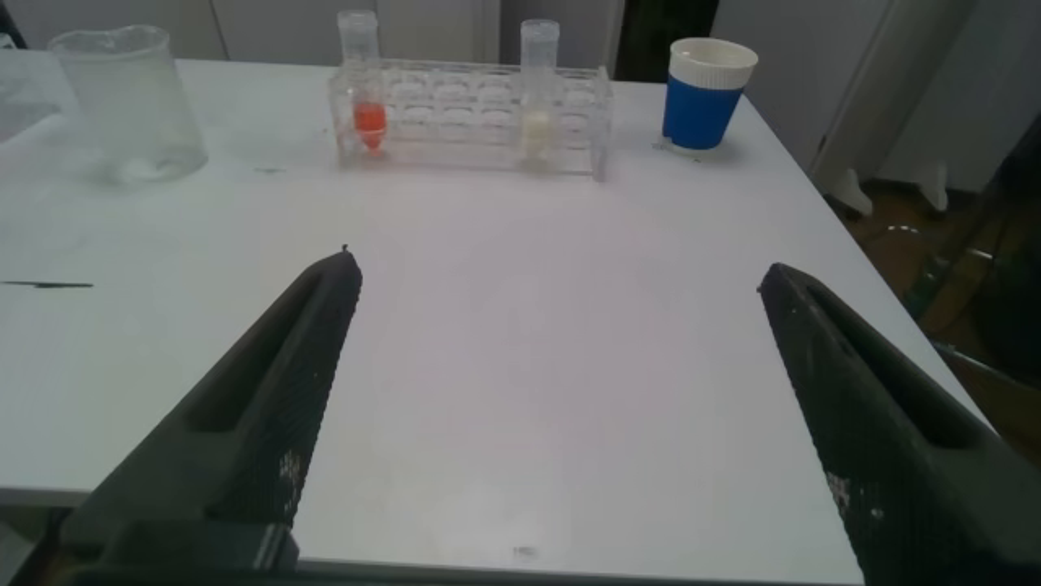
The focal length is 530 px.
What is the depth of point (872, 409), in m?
0.083
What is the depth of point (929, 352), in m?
0.335
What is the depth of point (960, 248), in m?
0.994
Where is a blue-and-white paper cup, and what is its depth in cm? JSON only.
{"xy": [709, 64], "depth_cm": 45.6}
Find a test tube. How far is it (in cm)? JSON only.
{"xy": [370, 98], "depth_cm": 46.3}
